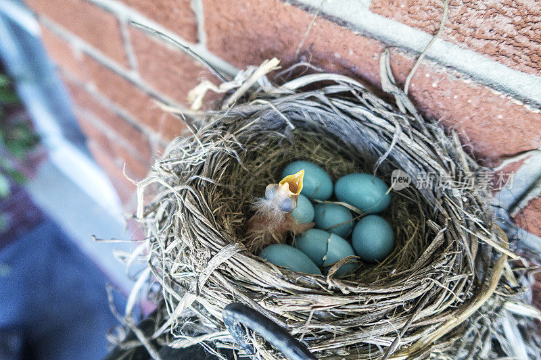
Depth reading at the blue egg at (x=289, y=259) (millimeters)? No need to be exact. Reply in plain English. Around 191 mm.
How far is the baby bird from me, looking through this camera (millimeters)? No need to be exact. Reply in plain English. Depth: 207 mm.
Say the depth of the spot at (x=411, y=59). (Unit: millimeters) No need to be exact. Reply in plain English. I'd say 197 mm.
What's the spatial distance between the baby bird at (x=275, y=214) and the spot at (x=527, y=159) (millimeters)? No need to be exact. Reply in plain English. roughly 111 mm
